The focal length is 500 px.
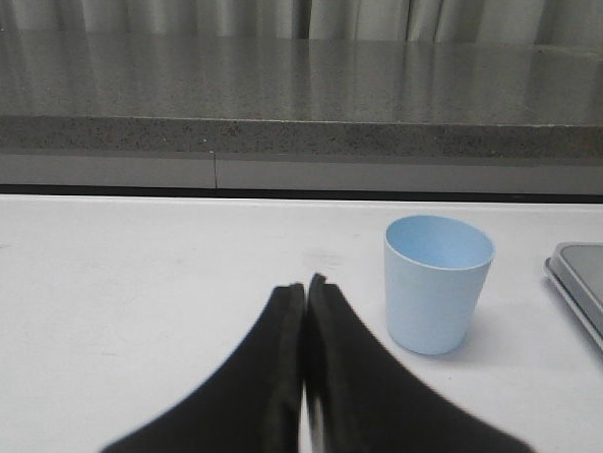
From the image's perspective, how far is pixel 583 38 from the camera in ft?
3.535

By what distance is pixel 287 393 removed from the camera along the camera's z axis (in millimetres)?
71

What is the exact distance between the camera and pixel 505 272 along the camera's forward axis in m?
0.462

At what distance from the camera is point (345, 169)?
576 mm

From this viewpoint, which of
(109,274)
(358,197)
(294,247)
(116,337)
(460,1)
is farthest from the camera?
(460,1)

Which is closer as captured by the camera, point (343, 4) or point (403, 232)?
point (403, 232)

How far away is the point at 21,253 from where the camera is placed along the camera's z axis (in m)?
0.474

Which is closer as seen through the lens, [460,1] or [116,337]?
[116,337]

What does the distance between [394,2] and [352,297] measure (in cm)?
78.0

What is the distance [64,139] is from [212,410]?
55.1cm

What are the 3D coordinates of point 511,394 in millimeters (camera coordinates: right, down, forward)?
(138, 110, 336)

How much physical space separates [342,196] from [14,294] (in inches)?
13.59

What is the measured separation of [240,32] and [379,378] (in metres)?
1.051

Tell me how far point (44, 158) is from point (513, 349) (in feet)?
1.674

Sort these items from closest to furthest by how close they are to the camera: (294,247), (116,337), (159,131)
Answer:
(116,337)
(294,247)
(159,131)

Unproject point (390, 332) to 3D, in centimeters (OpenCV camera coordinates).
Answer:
(6.8, 8.0, 38.3)

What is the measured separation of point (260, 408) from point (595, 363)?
1.216 feet

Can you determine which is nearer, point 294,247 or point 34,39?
point 294,247

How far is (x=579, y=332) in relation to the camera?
0.389m

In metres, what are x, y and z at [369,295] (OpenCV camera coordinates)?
(0.058, 0.058, 0.427)

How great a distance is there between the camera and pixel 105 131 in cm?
54.0

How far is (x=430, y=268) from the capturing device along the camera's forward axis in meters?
0.324

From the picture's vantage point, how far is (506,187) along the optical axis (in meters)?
0.590
